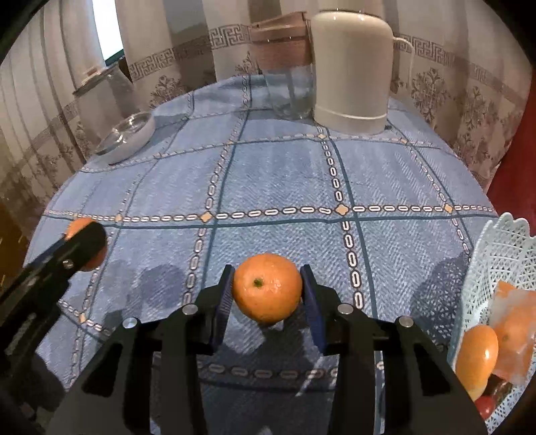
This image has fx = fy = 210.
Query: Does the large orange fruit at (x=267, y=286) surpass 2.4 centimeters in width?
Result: yes
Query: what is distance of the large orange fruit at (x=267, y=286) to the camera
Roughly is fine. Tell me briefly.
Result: The range from the camera to the large orange fruit at (x=267, y=286) is 10 centimeters.
